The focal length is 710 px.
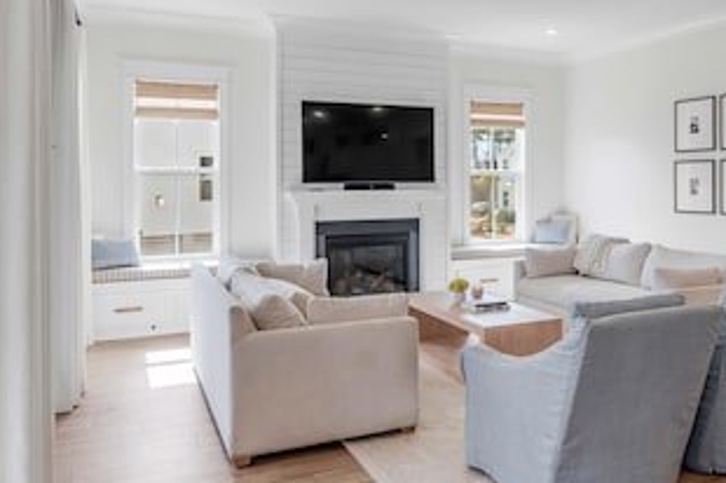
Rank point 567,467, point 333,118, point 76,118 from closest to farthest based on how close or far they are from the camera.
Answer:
point 567,467, point 76,118, point 333,118

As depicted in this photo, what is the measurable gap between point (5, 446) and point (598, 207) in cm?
636

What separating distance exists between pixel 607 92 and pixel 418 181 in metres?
2.33

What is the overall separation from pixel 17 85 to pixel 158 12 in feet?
14.7

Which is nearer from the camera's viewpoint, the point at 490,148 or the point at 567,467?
the point at 567,467

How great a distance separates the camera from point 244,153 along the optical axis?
23.1 ft

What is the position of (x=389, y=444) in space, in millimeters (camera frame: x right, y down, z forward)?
(159, 992, 3667)

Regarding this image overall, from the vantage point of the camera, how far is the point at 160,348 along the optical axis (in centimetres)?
613

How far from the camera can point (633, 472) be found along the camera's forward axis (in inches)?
109

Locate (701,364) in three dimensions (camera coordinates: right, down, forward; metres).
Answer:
(1.36, 0.50, 2.73)

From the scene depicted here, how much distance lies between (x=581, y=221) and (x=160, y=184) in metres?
4.44

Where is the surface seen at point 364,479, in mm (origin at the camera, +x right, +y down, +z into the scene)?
(31, 1049, 3336)

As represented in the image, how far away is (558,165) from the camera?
26.8ft

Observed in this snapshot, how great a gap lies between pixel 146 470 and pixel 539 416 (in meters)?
1.91

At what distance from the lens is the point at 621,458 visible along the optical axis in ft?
8.98

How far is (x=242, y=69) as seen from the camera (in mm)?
6959

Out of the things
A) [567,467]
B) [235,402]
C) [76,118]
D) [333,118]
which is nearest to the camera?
[567,467]

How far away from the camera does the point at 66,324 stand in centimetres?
444

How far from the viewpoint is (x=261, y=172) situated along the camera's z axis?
709 centimetres

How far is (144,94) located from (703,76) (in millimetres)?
5097

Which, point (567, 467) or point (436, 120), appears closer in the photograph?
point (567, 467)

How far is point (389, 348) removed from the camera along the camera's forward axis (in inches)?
146

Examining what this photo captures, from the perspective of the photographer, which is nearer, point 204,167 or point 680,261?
point 680,261
